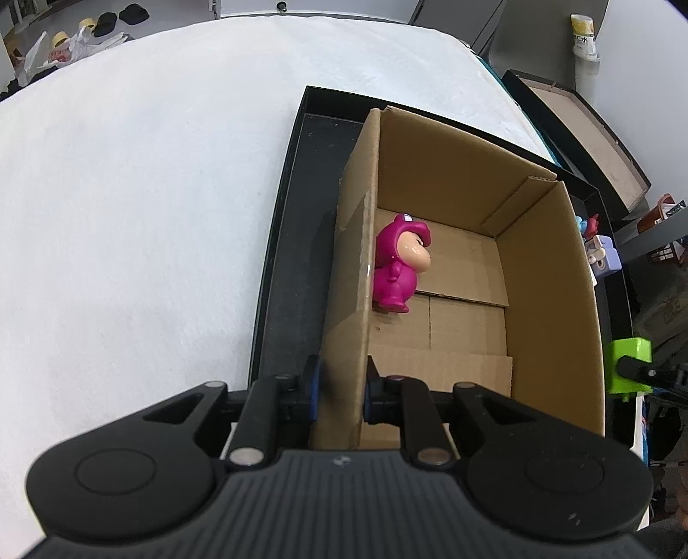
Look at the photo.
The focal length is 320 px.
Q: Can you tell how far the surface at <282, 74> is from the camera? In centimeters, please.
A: Looks like 30.9 centimeters.
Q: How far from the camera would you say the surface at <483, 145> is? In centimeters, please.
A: Its depth is about 18.4 centimeters.
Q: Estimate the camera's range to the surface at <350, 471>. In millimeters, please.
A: The depth is 55 millimeters.
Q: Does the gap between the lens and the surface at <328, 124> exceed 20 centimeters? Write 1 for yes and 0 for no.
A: 1
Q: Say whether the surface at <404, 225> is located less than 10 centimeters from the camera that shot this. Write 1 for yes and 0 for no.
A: 0
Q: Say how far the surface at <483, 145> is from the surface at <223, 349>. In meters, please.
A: About 0.223 meters, straight-line.
